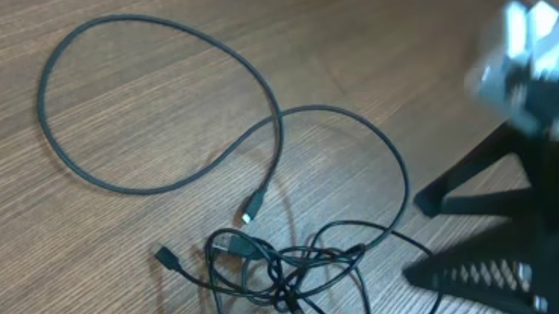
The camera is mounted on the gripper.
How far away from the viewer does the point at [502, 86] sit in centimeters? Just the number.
20.4
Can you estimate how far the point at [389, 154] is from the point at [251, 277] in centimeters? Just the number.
21.5
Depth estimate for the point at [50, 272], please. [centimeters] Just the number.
30.2
